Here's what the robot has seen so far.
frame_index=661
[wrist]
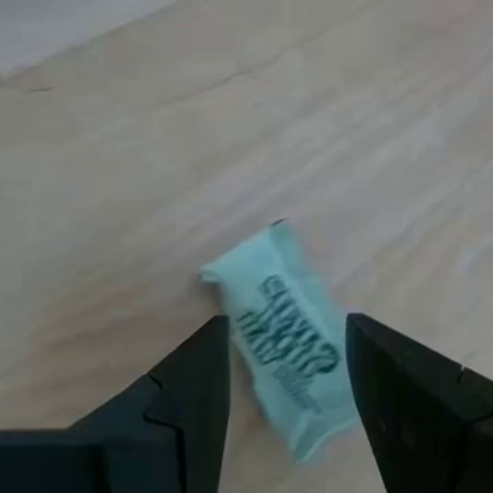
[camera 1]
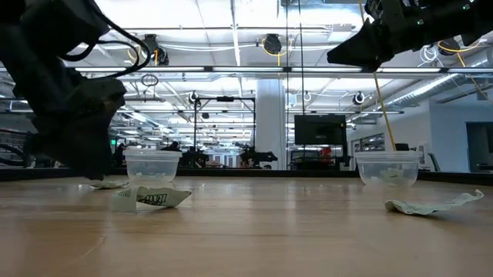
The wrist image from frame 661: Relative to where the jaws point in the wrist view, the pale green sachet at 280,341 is 1.0 cm down.
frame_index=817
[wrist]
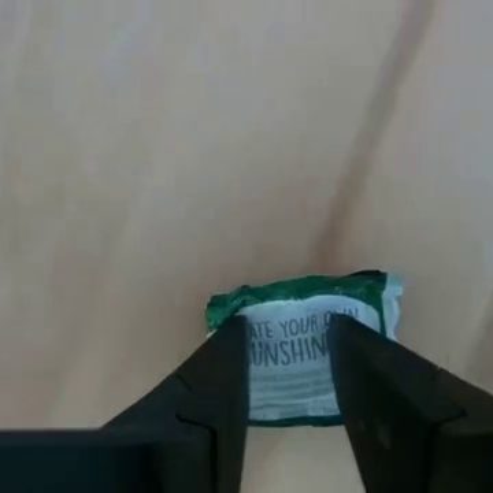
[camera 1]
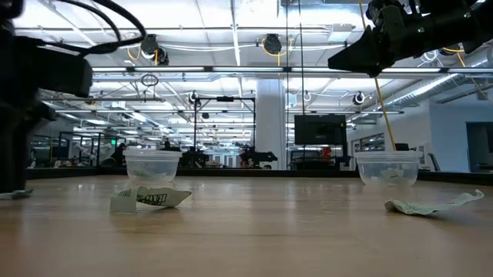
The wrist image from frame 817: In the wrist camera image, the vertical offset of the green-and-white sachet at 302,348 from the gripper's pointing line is 0.3 cm down.
